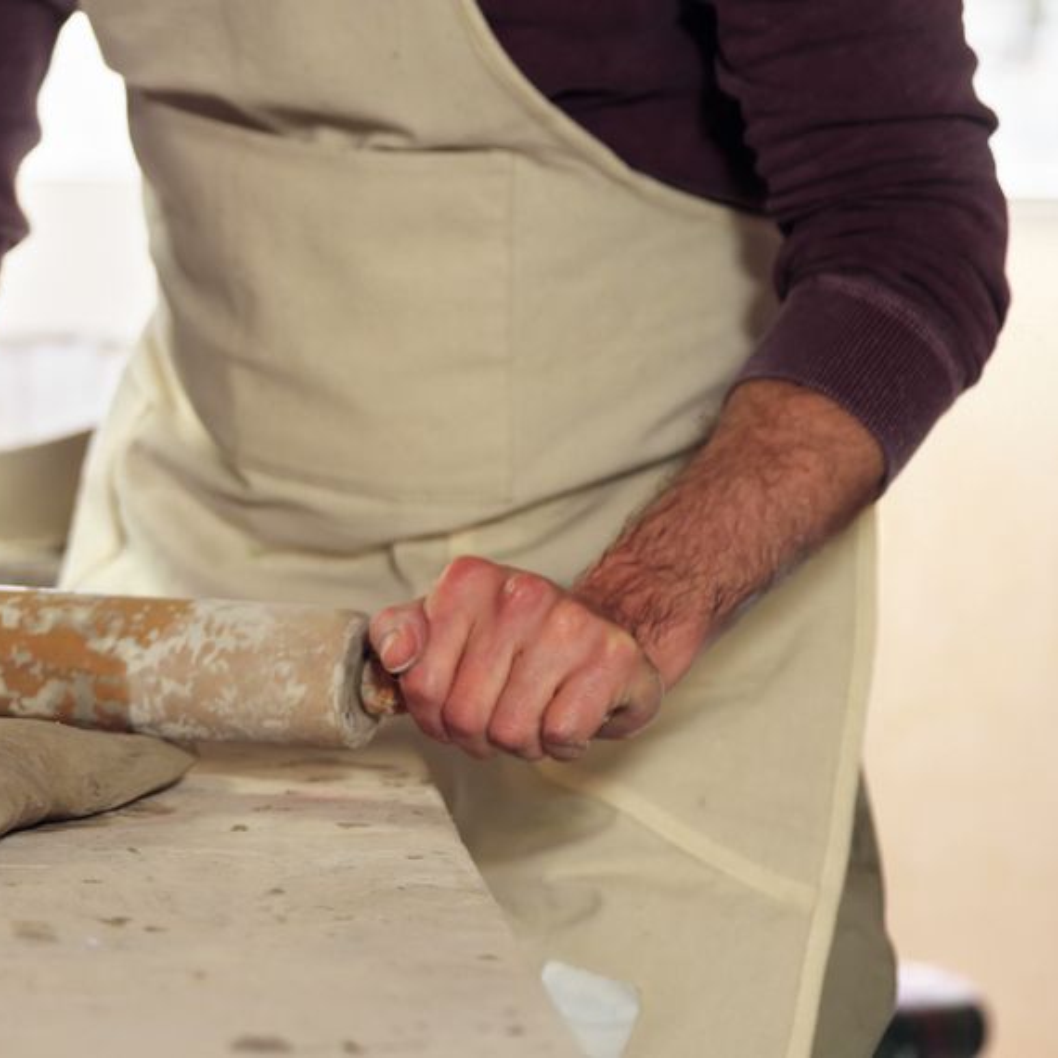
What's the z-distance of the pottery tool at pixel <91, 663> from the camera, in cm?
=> ~144.4 cm
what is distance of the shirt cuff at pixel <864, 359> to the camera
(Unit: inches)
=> ~58.2 in
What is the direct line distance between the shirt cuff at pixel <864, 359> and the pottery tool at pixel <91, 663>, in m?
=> ~0.376 m
